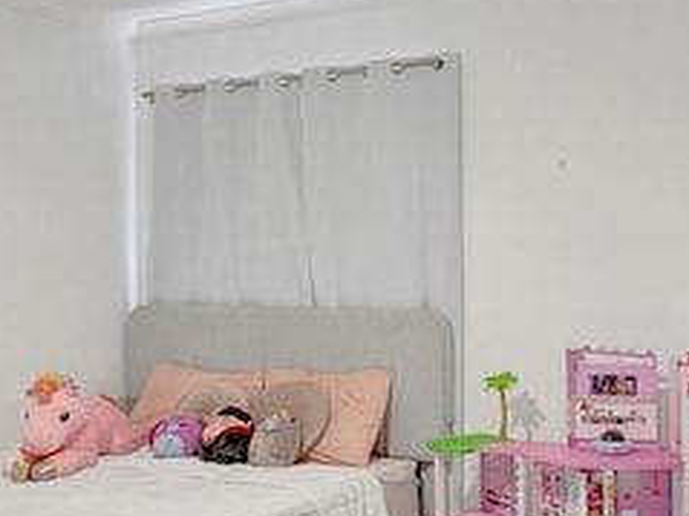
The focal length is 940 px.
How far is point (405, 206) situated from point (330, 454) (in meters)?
1.12

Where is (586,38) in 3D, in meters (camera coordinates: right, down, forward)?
(0.98, -0.88, 3.76)

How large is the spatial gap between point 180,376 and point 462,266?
4.56ft

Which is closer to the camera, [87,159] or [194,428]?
[194,428]

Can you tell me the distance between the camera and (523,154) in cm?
390

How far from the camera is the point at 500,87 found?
3.95 metres

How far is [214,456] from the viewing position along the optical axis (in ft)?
12.1

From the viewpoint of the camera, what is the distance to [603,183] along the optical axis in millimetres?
3724

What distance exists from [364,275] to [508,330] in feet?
2.30

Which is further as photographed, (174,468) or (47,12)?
(47,12)

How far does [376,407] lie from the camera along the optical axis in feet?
12.7

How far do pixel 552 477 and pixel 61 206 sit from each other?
2551 mm

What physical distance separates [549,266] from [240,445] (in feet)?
4.71

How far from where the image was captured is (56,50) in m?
4.47

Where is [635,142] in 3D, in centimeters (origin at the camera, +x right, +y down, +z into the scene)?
(115, -45, 367)

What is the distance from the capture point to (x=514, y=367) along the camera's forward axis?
3.89 metres

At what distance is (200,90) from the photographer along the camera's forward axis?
181 inches

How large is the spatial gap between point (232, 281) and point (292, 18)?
1262mm

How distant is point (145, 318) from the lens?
4.67 metres

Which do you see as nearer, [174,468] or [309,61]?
[174,468]

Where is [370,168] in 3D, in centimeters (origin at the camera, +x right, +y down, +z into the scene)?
(12, -40, 419)
